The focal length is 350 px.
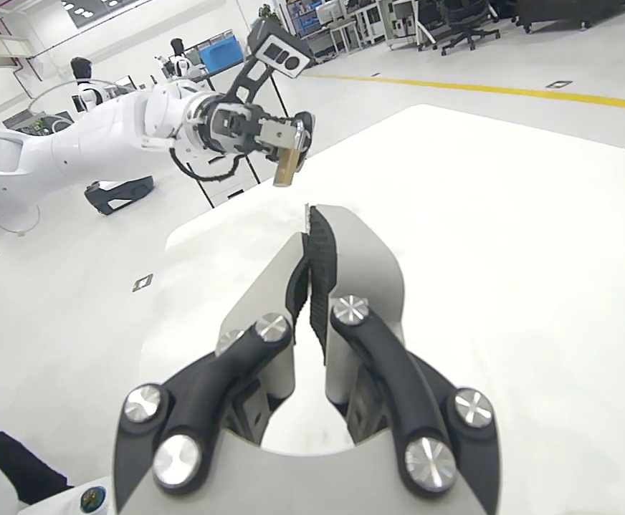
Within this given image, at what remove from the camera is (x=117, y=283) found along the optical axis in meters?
2.591

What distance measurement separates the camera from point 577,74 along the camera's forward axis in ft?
7.462

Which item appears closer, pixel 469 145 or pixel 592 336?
pixel 592 336

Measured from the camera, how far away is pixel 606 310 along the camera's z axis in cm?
24.2

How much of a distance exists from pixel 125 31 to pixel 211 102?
726.9cm

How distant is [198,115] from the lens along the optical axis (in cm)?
38.7

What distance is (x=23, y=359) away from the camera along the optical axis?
7.275 ft

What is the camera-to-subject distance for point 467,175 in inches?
17.50

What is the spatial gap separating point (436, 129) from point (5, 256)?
5.924 m

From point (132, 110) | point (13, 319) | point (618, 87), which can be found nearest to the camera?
point (132, 110)

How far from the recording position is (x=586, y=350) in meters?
0.228

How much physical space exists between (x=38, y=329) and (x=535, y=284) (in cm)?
320.5

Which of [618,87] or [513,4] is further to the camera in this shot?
[513,4]

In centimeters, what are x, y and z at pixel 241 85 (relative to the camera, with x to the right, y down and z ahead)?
(-8.3, -20.8, 39.1)

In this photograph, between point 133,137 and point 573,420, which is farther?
point 133,137

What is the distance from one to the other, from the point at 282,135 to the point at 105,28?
24.632 feet

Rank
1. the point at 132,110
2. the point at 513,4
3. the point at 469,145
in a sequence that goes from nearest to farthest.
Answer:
the point at 132,110
the point at 469,145
the point at 513,4

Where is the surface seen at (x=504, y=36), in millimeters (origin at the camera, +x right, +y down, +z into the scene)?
(2355, -2673, 3898)

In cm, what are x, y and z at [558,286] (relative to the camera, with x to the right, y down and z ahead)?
(19.5, 2.2, 27.3)

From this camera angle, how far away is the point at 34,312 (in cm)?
274.9

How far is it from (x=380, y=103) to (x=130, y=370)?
3.325 meters

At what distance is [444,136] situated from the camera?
56.0cm

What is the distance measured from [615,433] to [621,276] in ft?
0.417
